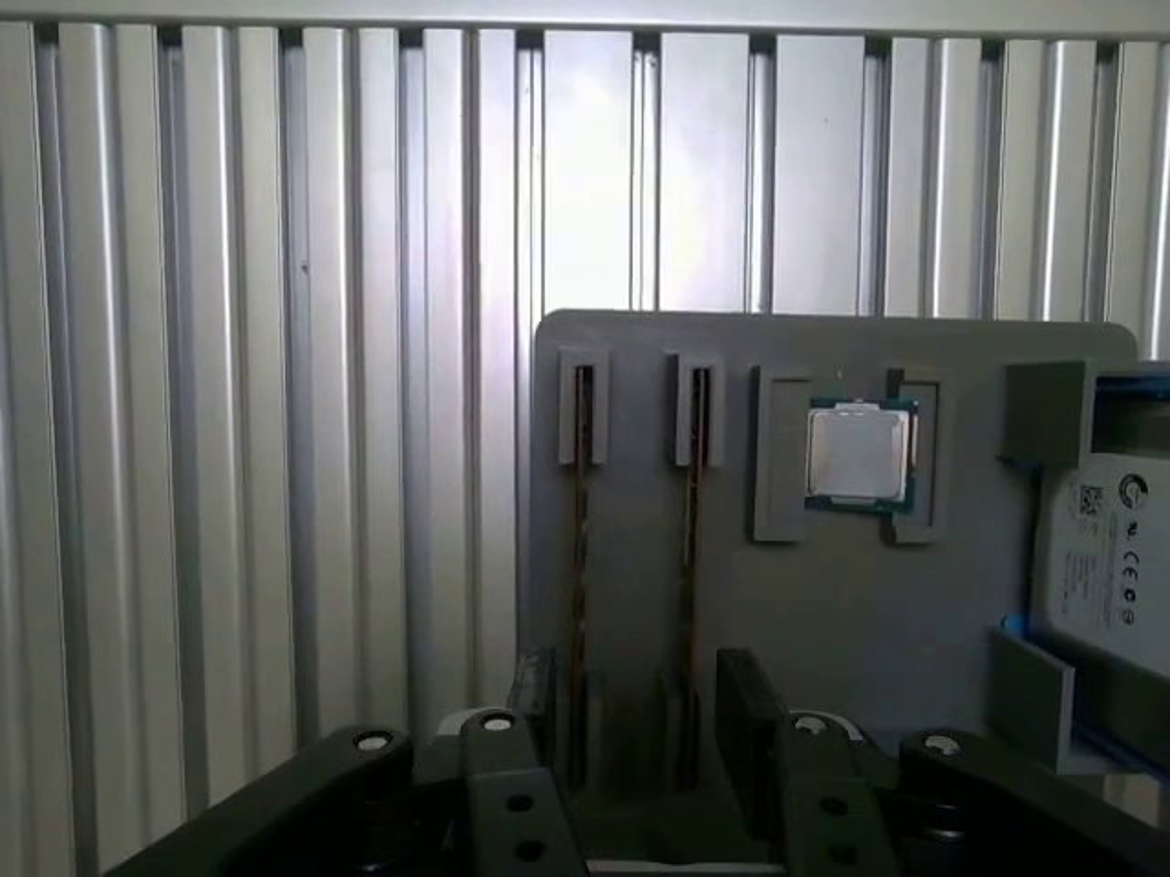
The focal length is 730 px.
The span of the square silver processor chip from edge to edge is 32 mm.
